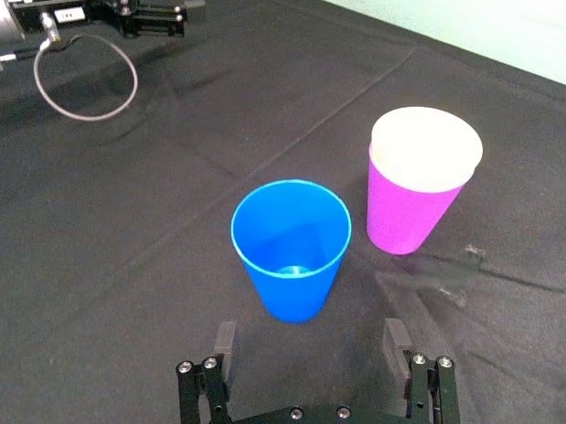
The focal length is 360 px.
In this picture, how far from the camera is the bright blue plastic cup located at [291, 248]?
Depth: 0.254m.
How much farther off is the surface at [503, 30] than the surface at [453, 121]?
Around 0.424m deeper.
I'm wondering how far the surface at [503, 30] is from the bright blue plastic cup located at [291, 248].
My estimate is 0.658m.
how far the surface at [50, 46] from the surface at [306, 116]
Straight line: 0.233m.
